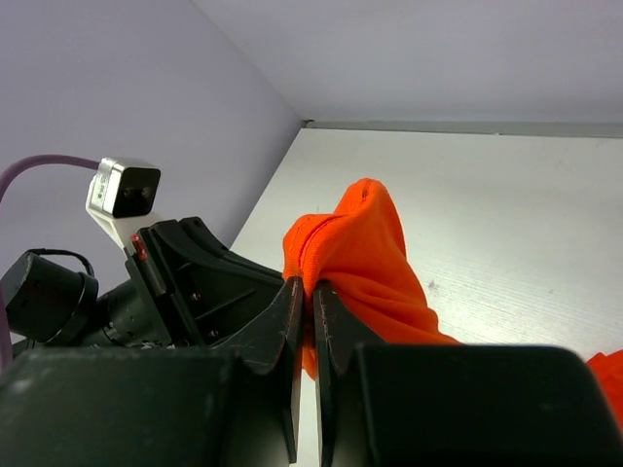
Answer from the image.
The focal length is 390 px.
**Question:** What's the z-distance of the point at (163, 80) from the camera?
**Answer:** Looks like 72.7 centimeters.

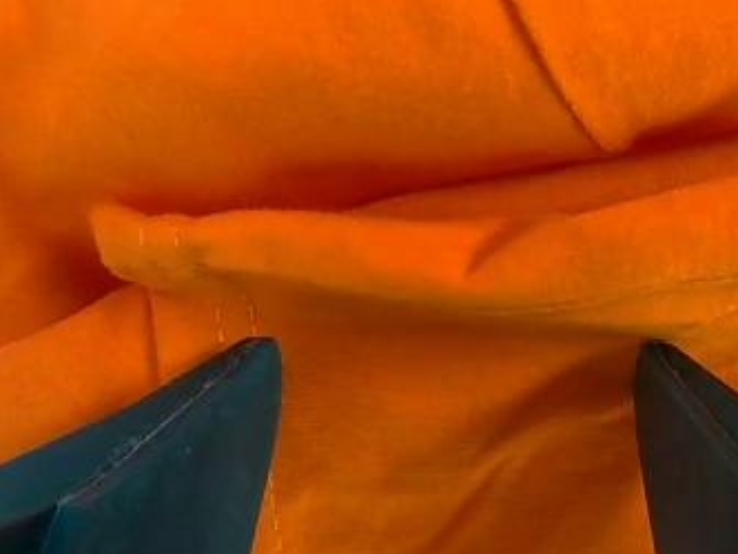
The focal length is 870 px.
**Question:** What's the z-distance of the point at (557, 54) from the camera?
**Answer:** Looks like 10.7 centimeters.

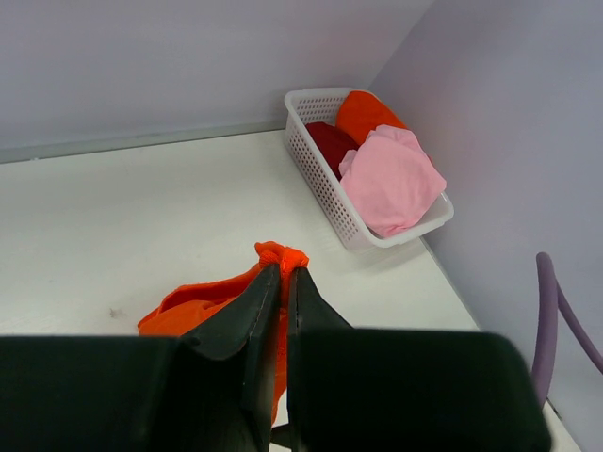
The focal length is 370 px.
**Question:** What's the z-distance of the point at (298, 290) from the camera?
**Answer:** Looks like 11.3 centimeters.

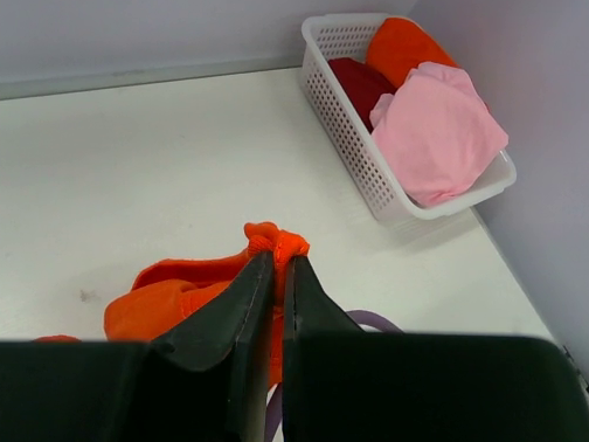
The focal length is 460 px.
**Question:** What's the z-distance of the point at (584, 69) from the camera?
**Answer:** Looks like 64.3 centimeters.

